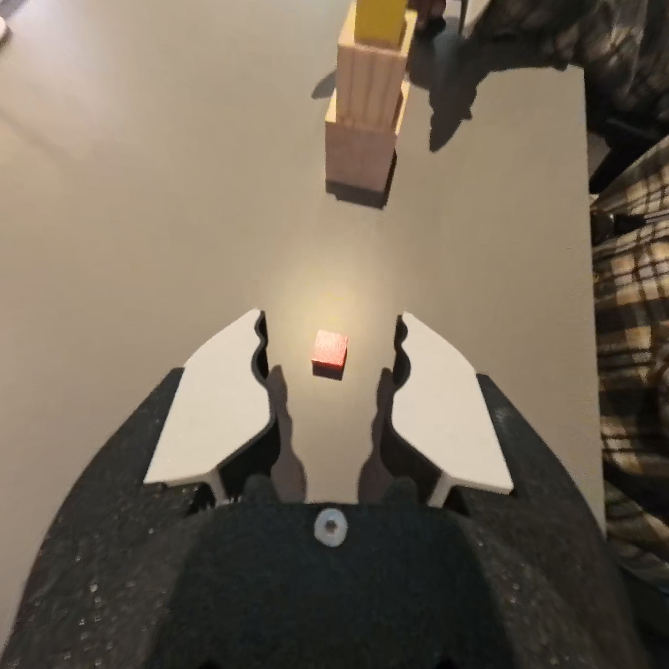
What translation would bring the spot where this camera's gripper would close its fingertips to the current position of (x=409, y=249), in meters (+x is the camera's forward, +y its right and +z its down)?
(0.075, 0.059, -0.056)

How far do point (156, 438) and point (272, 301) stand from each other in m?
0.144

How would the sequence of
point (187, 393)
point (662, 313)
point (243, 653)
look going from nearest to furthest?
point (243, 653)
point (187, 393)
point (662, 313)

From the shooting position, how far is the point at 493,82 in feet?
0.899

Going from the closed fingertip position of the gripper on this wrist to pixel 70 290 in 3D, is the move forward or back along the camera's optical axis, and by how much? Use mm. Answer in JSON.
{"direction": "forward", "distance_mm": 58}

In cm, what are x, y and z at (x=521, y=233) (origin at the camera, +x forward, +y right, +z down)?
(22.4, 14.9, -8.0)

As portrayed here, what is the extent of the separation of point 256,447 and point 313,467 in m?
0.117

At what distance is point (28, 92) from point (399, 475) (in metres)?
0.433

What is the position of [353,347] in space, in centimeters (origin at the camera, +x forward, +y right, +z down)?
(19.4, 1.3, 0.9)

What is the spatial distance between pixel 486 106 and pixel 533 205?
0.379 feet

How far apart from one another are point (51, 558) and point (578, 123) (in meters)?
0.418

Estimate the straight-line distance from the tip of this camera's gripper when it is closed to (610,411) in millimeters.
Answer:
266

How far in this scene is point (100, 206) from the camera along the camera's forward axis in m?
0.223

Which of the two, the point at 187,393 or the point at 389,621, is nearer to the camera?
the point at 389,621

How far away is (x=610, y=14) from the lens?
0.825 ft

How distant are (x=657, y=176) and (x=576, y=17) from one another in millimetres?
164

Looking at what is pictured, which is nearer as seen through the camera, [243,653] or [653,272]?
[243,653]

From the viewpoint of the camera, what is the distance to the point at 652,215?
258mm

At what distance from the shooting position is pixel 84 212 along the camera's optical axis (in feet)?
0.725

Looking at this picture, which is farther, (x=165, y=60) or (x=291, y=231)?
(x=165, y=60)

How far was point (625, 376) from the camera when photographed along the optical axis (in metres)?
0.229

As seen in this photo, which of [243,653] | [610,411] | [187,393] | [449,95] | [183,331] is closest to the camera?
[243,653]

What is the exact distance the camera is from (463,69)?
0.278 metres

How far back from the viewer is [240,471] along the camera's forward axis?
6.6cm

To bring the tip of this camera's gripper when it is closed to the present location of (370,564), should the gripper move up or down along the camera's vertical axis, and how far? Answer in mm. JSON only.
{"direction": "down", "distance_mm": 47}

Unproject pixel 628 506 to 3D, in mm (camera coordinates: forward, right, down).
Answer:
(234, 245, 143)

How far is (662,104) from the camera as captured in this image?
30.5 centimetres
